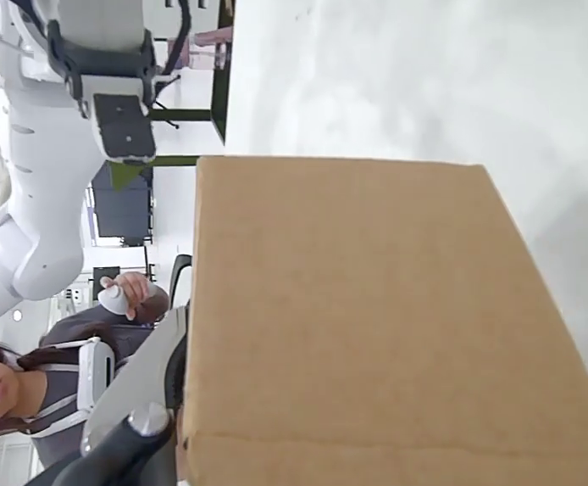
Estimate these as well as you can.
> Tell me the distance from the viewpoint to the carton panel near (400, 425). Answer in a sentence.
Relative to the camera, the carton panel near (400, 425) sits at a depth of 6.7 centimeters.
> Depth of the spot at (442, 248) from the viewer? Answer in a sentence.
Seen from the camera, the spot at (442, 248) lies at a depth of 10.0 centimeters.
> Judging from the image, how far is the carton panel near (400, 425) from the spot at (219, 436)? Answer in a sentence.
The direct distance between the carton panel near (400, 425) and the spot at (219, 436) works out to 3.0 centimeters.
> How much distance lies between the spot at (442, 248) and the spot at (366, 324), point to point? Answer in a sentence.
From the spot at (442, 248) to the spot at (366, 324) it is 3.1 centimeters.
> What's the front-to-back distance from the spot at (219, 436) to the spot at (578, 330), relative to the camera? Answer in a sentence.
The extra depth of the spot at (578, 330) over the spot at (219, 436) is 9.2 centimeters.
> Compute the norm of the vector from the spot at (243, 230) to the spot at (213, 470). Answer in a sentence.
The distance of the spot at (243, 230) from the spot at (213, 470) is about 5.3 centimeters.
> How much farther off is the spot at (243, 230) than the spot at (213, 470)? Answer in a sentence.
Measured from the camera, the spot at (243, 230) sits behind the spot at (213, 470) by 3.8 centimeters.
